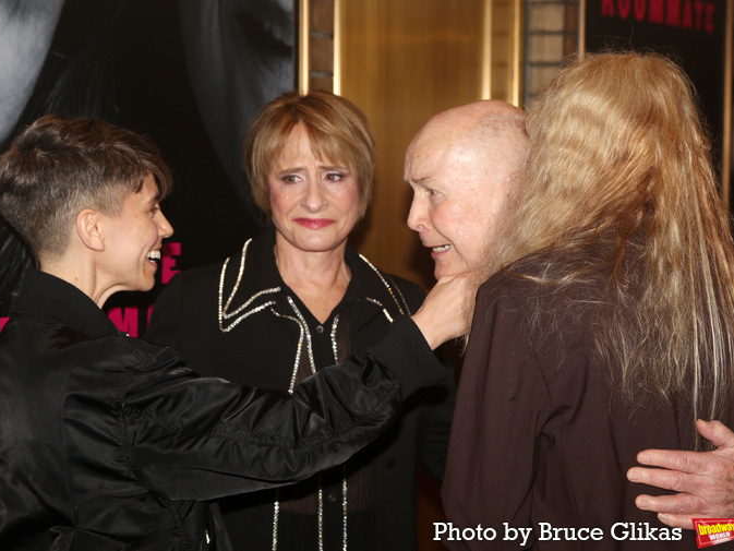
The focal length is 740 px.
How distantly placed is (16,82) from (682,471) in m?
2.10

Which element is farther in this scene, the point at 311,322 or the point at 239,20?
the point at 239,20

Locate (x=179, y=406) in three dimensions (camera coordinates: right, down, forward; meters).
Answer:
(-0.37, 0.26, 1.46)

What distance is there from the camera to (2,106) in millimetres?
2219

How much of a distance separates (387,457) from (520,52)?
7.75 feet

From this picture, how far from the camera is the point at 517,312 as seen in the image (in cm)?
132

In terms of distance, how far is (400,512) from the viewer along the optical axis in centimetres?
230

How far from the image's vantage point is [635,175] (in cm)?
138

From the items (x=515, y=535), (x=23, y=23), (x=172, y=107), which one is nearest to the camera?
(x=515, y=535)

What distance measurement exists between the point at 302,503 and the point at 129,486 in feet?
2.61

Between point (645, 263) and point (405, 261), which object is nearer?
point (645, 263)

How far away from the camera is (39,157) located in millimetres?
1646

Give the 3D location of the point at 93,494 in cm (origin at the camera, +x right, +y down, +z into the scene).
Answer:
(-53, 42, 143)

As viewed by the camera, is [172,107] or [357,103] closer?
[172,107]

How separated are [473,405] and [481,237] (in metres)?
0.65

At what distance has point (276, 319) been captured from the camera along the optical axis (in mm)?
2337

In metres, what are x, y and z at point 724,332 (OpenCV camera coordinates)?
(0.66, 0.10, 1.35)

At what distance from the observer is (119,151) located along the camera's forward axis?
68.5 inches

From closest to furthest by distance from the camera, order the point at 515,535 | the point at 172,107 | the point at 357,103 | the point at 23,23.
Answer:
1. the point at 515,535
2. the point at 23,23
3. the point at 172,107
4. the point at 357,103

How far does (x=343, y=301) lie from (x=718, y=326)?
50.1 inches

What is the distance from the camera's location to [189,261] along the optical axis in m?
2.80

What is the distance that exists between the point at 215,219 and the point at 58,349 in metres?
1.47

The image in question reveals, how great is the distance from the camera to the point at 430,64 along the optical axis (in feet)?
11.6
